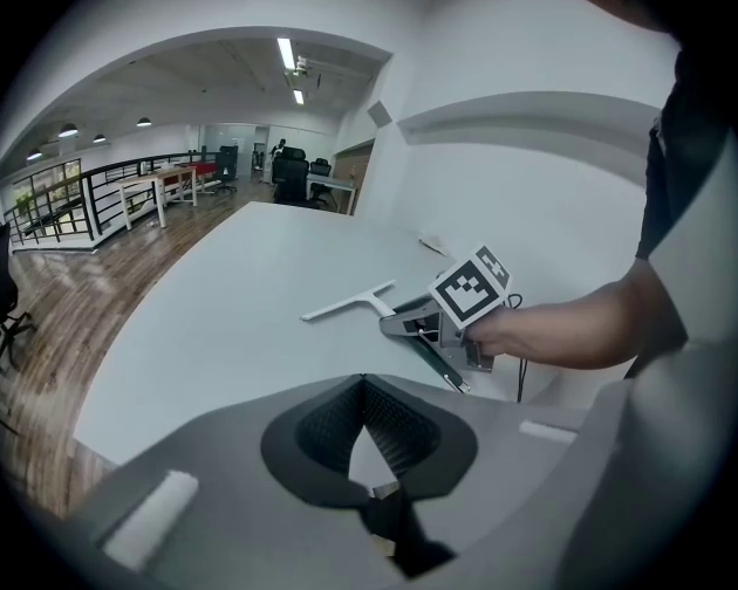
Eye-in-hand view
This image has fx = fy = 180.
farther from camera (the spot at (371, 292) vs the spot at (380, 370)):
the spot at (371, 292)
the spot at (298, 328) to the spot at (371, 292) straight line:
17.1 cm
depth reading for the spot at (286, 337):
24.9 cm
farther-by the spot at (314, 252) vs the spot at (298, 328):
20.9 cm
lens-to-spot at (480, 227) distance:
69.8 cm
the spot at (219, 322) depth value:
22.6 cm
